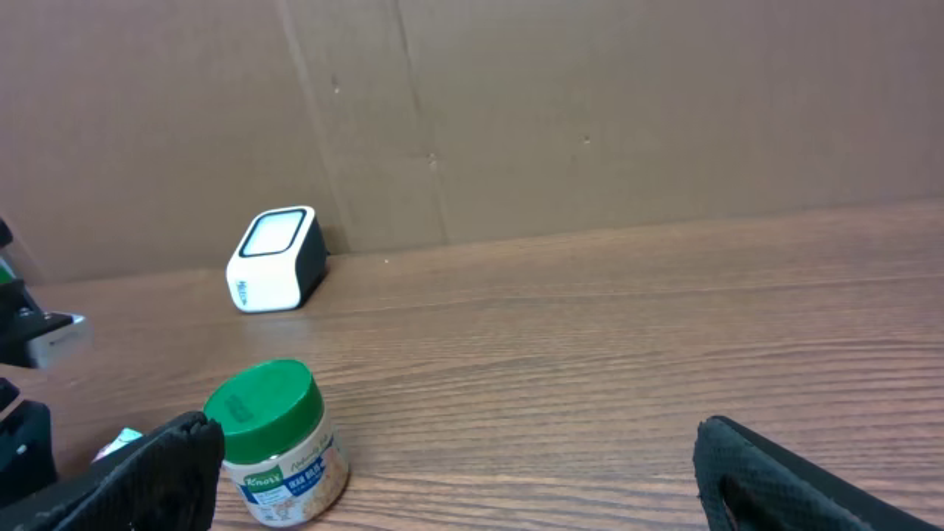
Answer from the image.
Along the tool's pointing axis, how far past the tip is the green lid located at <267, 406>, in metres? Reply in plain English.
To be level with the green lid located at <267, 406>, the gripper must still advance 0.146 m.
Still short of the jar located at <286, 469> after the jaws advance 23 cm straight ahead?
No.
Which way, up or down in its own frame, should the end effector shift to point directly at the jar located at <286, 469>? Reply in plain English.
In the tool frame, pointing straight at the jar located at <286, 469> requires the gripper to move down.
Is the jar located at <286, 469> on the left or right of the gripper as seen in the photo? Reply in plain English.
The jar located at <286, 469> is positioned to the gripper's left.
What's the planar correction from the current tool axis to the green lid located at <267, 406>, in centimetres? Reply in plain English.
The in-plane displacement from the gripper axis to the green lid located at <267, 406> amounts to 11.8 cm to the left and 12.0 cm down.
